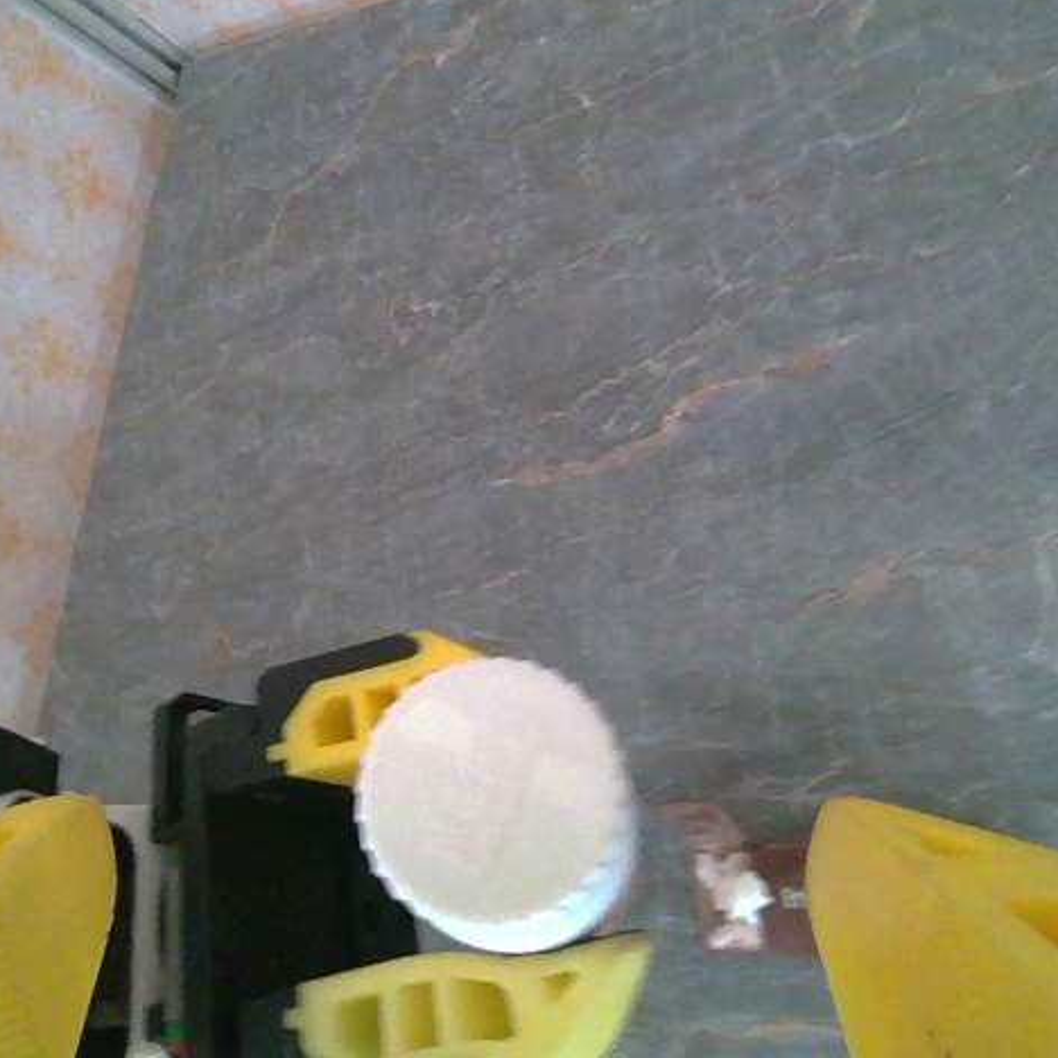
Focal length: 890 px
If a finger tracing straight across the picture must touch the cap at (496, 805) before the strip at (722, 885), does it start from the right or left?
left
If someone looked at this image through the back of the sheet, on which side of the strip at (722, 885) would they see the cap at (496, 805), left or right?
right
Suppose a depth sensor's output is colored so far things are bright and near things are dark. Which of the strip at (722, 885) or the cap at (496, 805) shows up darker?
the cap
